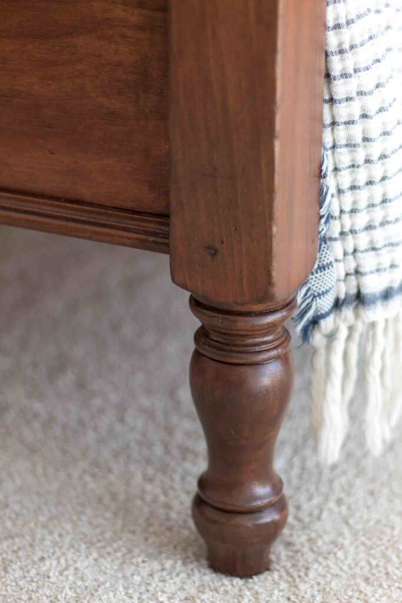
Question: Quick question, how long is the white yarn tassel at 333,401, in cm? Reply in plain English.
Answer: About 11.0 centimeters, I think.

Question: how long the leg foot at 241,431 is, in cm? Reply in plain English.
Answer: It comes to about 19.0 centimeters.

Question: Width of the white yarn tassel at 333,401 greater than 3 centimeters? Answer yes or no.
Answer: no

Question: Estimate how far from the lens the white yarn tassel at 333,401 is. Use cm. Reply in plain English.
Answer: 93.8 centimeters, roughly.

